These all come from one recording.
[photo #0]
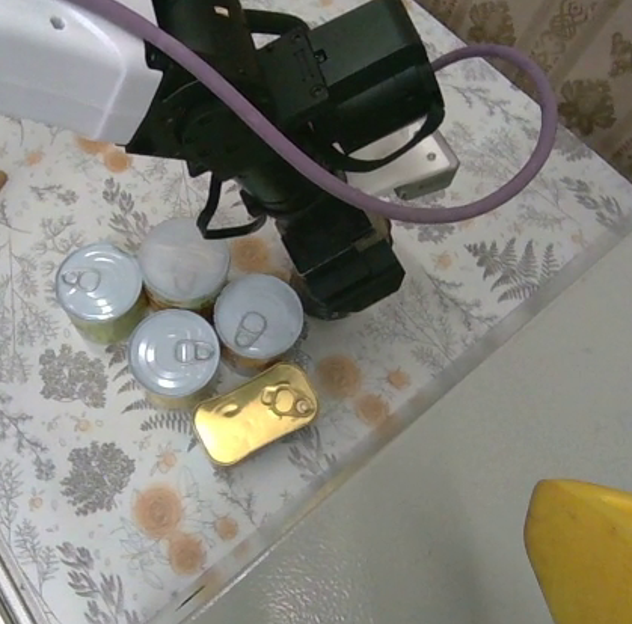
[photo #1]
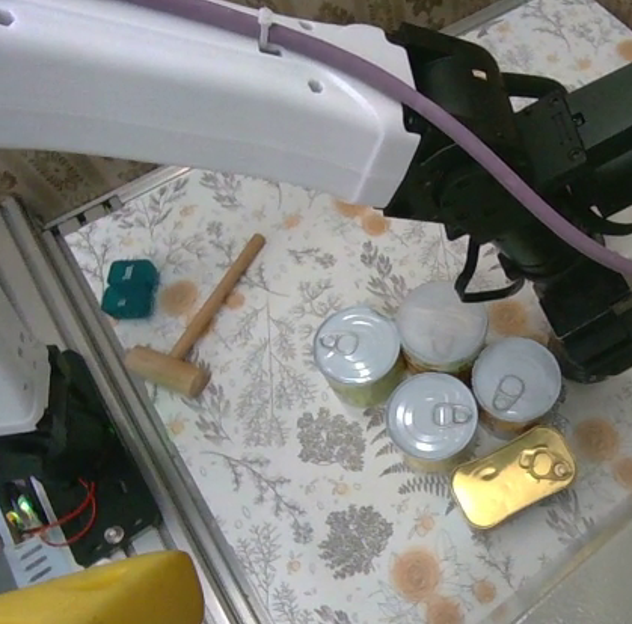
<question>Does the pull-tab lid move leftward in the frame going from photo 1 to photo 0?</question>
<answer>yes</answer>
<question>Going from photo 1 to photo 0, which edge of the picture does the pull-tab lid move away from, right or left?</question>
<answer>right</answer>
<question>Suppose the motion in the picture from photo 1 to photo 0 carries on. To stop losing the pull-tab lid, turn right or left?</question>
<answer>left</answer>
